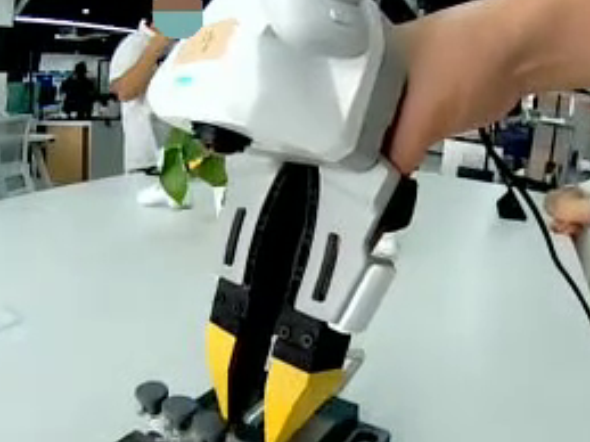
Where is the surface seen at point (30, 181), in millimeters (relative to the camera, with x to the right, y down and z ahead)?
(-1737, -296, 2804)

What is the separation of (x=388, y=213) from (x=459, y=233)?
0.80 metres

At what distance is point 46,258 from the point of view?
0.62 meters

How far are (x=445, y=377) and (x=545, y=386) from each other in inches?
3.82

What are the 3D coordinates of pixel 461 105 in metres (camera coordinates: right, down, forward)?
(0.069, -0.050, 0.190)

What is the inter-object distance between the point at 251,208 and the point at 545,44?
0.15 metres

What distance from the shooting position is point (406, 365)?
41.0cm

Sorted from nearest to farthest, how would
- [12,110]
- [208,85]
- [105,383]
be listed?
1. [208,85]
2. [105,383]
3. [12,110]

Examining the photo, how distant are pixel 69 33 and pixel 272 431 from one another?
6.56m

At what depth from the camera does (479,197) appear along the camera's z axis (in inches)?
57.56

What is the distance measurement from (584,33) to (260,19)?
14.0 cm

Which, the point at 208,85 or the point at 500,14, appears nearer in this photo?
the point at 208,85

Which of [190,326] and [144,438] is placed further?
[190,326]

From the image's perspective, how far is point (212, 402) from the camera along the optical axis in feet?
1.08

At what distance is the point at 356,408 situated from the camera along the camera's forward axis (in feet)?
1.01

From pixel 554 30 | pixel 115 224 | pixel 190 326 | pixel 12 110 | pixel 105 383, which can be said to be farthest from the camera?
pixel 12 110

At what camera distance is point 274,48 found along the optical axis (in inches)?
5.92

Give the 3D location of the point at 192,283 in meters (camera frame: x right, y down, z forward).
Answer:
(-0.126, 0.075, 0.576)

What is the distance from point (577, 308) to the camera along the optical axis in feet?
1.84

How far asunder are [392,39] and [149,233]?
671 mm

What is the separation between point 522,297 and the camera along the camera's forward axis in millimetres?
598

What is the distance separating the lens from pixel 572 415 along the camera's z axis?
0.33 m

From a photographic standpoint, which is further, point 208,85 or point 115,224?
point 115,224
